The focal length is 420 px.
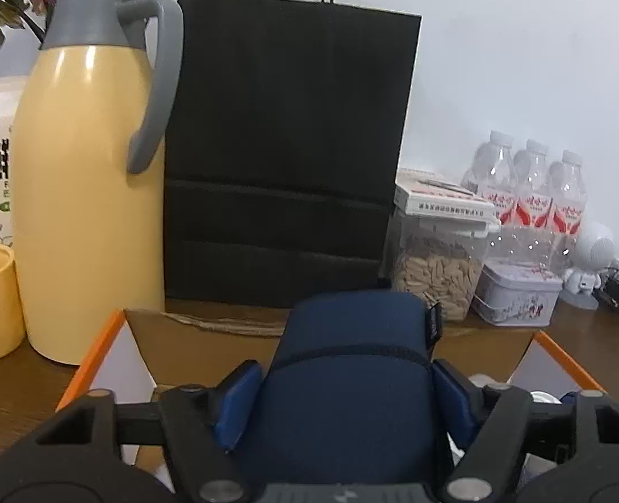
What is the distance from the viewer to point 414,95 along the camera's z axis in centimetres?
51.1

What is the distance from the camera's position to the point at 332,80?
15.58 inches

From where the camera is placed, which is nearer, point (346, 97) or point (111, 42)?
point (111, 42)

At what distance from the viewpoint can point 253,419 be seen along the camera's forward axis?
4.63 inches

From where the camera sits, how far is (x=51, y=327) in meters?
0.295

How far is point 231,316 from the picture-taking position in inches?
17.18

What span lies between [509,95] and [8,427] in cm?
66.2

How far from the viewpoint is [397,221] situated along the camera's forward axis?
44.9cm

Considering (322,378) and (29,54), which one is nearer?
(322,378)

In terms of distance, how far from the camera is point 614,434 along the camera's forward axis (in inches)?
2.77

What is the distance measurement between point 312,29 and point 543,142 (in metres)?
0.349

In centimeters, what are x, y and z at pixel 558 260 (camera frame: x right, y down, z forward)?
(36.4, 1.1, 54.7)

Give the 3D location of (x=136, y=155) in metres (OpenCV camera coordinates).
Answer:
(-0.120, -0.066, 0.271)

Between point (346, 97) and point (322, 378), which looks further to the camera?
point (346, 97)

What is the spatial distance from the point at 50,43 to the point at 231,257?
0.917 ft

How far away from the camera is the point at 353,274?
45.5 centimetres

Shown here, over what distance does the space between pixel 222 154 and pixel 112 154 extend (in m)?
0.155

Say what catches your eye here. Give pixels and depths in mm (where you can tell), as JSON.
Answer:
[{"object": "seed container", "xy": [435, 275], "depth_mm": 450}, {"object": "tin", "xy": [517, 301], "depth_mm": 462}, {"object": "black paper bag", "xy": [287, 156], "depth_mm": 419}, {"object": "navy fabric pouch", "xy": [350, 338]}, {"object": "orange cardboard box", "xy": [94, 366], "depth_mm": 213}]
